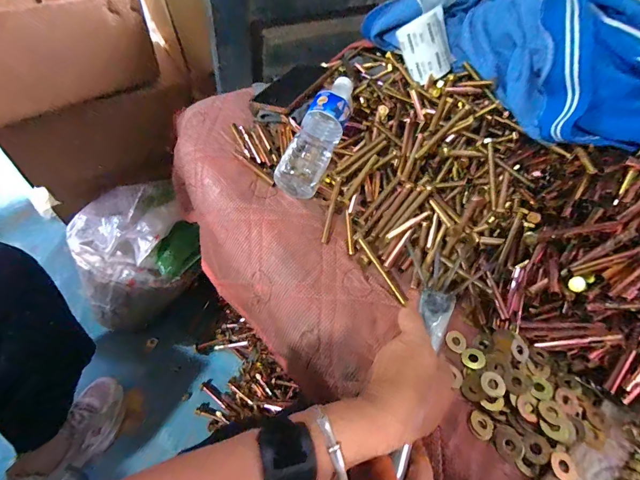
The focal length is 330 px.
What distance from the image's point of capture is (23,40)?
1.697 ft

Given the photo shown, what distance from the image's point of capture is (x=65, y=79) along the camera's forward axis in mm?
590

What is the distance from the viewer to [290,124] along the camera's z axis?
20.74 inches

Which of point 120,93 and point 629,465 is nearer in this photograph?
point 629,465

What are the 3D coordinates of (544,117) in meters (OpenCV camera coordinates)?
(0.301, -0.164, 0.437)

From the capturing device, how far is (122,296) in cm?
72.7

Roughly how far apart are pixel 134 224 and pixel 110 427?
42.7cm

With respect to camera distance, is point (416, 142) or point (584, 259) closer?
point (584, 259)

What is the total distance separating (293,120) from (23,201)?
935 mm

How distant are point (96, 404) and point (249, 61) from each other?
775mm

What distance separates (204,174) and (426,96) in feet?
1.17

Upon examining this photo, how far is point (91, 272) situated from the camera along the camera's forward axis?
703 mm

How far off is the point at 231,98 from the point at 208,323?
1.730 feet

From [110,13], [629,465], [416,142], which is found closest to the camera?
[629,465]

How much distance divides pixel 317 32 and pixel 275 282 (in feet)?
1.94

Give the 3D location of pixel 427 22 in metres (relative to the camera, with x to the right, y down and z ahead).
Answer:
(0.157, -0.318, 0.478)

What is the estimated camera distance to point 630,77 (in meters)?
0.38

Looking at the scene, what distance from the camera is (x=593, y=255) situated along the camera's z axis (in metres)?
0.38

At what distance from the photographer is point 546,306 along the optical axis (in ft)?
1.35

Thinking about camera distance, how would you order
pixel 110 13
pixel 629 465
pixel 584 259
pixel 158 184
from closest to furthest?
1. pixel 629 465
2. pixel 584 259
3. pixel 110 13
4. pixel 158 184

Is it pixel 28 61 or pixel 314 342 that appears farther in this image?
pixel 28 61

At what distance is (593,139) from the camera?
0.42 m

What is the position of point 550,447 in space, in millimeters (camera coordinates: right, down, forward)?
(222, 199, 313)
